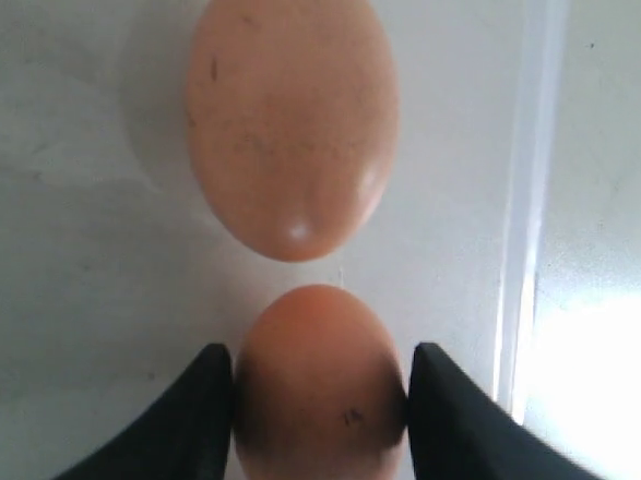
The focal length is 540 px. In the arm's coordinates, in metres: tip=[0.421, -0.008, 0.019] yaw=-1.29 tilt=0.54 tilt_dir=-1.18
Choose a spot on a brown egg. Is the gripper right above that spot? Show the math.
Brown egg: pixel (317, 409)
Spot straight below the gripper: (321, 382)
Gap right in the picture ≈ -0.010 m
Gap up in the picture ≈ 0.006 m (as if seen from straight overhead; perspective puts the point's pixel below the landing spot)
Picture right, in the arm's axes = (cos(yaw), sin(yaw)) = (cos(-1.29), sin(-1.29)) = (0.277, -0.961)
Picture up, in the arm's axes = (-sin(yaw), cos(yaw)) = (0.961, 0.277)
Move = gap right * picture right + gap up * picture up = -0.010 * (0.277, -0.961) + 0.006 * (0.961, 0.277) = (0.003, 0.011) m
Goal = tip + move = (0.421, -0.008) + (0.003, 0.011) = (0.424, 0.003) m
Distance to move = sqrt(0.003^2 + 0.011^2) = 0.011 m
Lined up (within 0.02 m)? 0.011 < 0.02, so yes
